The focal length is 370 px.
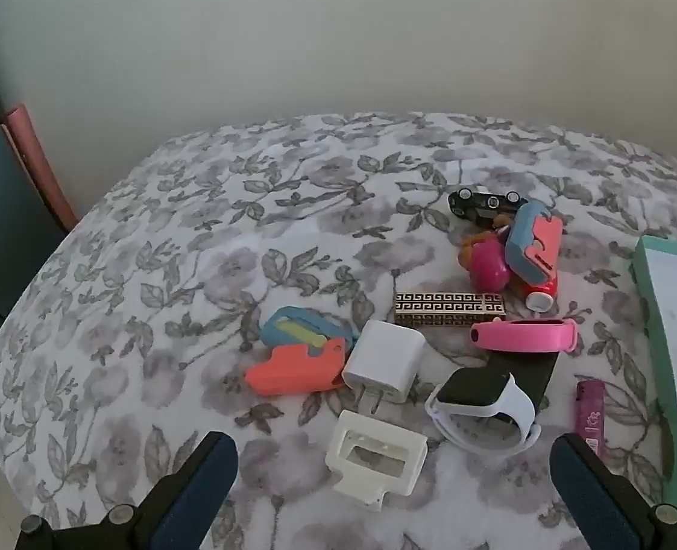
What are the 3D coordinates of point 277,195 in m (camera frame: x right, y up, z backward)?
(-0.075, 0.097, -0.440)

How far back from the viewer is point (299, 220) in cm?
38.2

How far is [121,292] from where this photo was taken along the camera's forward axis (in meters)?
0.387

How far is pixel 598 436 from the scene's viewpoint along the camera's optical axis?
164 mm

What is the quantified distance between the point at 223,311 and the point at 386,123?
377 mm

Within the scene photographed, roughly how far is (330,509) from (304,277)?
0.642ft

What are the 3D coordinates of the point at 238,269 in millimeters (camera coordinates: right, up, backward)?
(-98, 7, -354)

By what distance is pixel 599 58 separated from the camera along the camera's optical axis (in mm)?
383

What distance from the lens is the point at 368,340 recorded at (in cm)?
23.4

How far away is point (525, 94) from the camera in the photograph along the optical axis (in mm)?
474

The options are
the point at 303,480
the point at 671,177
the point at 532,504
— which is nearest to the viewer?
the point at 532,504

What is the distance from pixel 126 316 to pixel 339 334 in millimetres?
251

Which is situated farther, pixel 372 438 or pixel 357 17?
pixel 357 17

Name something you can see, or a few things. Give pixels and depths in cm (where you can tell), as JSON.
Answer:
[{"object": "white smartwatch", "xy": [484, 404], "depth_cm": 16.3}, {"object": "plain cream wall", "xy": [363, 23], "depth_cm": 50.5}, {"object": "white charger block", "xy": [384, 361], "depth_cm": 22.1}, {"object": "reddish-pink roll", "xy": [40, 169]}, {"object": "pink band", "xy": [523, 335]}, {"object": "purple lighter", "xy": [592, 412], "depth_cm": 17.5}]

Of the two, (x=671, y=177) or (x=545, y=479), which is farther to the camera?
(x=671, y=177)

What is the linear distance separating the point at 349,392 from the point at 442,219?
7.55 inches

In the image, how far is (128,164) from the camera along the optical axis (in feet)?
3.045

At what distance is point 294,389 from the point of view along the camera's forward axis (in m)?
0.237
